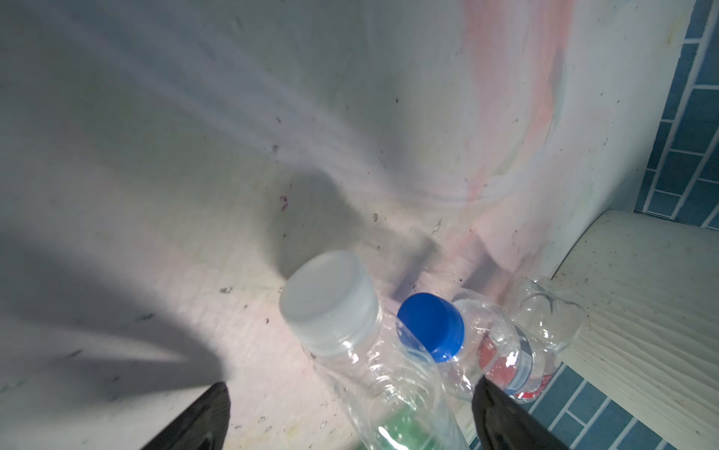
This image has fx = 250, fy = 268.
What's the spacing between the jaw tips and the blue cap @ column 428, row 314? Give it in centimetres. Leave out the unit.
5.2
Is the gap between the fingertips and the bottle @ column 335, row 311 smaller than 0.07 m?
yes
